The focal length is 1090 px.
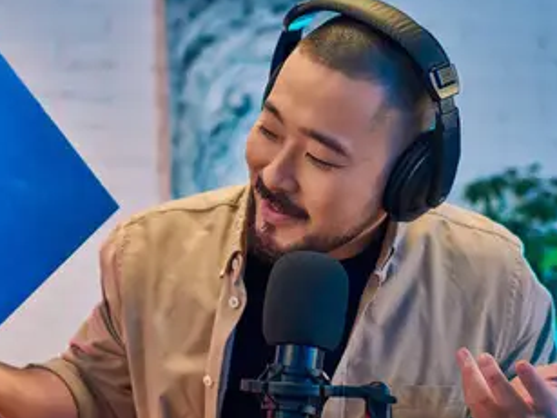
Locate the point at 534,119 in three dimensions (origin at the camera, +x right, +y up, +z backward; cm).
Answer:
(85, 30, -368)

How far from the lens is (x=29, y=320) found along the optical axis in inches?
122

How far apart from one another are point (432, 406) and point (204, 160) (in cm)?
184

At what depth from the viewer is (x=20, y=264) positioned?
49.3 inches

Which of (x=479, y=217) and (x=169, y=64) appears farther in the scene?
(x=169, y=64)

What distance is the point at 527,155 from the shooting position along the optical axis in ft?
12.0

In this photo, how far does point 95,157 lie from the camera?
320 cm

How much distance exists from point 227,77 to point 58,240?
6.69 ft

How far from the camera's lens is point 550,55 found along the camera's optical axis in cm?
373

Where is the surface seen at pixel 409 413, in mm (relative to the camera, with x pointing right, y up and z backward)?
(176, -275, -1484)

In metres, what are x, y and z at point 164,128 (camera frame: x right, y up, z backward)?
(-0.34, 0.24, -3.25)

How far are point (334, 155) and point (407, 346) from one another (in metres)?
0.32

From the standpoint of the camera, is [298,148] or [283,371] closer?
[283,371]

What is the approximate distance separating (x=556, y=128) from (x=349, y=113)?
2.48 metres

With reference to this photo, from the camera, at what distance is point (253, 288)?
153cm

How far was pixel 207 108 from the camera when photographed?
10.7 feet

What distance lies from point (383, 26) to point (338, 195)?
0.21m

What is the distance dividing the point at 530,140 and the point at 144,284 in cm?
237

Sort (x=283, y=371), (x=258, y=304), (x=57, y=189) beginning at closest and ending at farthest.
(x=283, y=371) → (x=57, y=189) → (x=258, y=304)

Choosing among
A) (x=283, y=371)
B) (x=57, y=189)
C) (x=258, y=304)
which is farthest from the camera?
(x=258, y=304)

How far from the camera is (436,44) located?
4.39 feet

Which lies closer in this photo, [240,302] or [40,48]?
[240,302]

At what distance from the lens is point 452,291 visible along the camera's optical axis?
1577 mm
